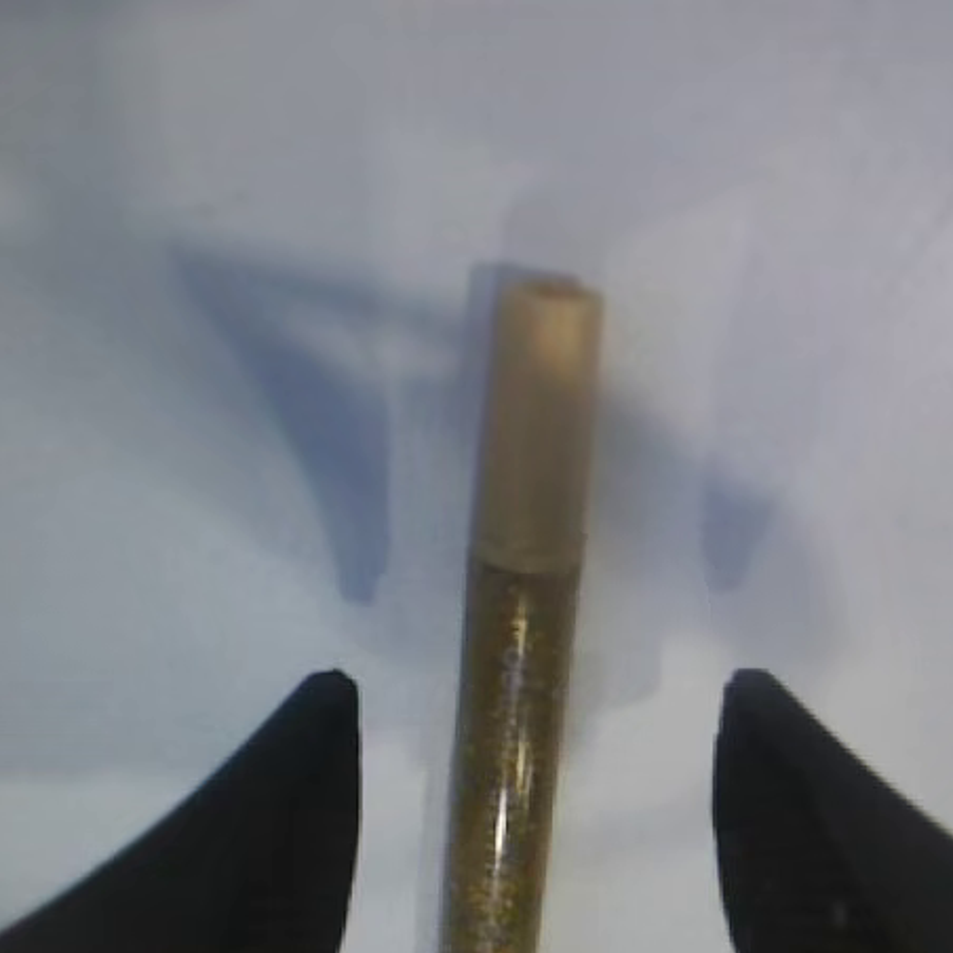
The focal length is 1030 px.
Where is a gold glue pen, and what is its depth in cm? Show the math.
Pixel: (526, 559)
Opposite edges: (465, 642), (570, 652)
Apparent span = √((570 − 465)² + (652 − 642)²) = 105 px
True span ≈ 1.3 cm
Distance = focal length × true span ÷ apparent span = 1030 × 1.3 ÷ 105 = 12.8 cm
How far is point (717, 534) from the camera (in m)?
0.13
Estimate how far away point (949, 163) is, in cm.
11.5
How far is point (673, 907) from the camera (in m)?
0.15
